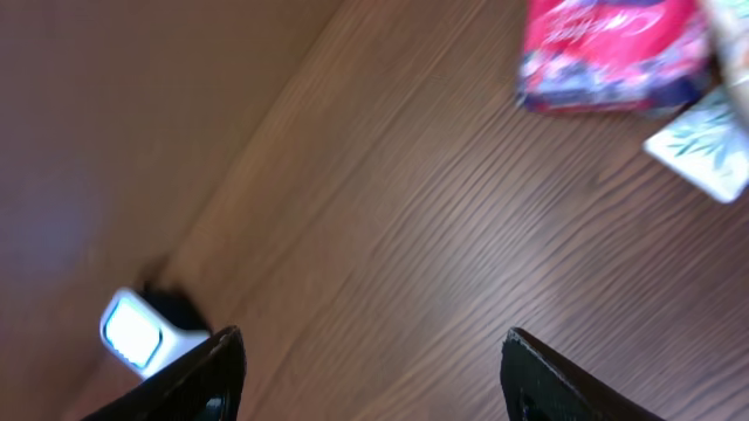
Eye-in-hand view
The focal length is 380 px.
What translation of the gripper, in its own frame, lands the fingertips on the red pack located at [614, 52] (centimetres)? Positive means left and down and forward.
-18.3, -6.1, 23.9
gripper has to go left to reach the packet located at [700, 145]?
No.
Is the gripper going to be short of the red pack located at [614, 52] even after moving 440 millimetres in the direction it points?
No.
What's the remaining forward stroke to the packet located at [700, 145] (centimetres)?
21.3
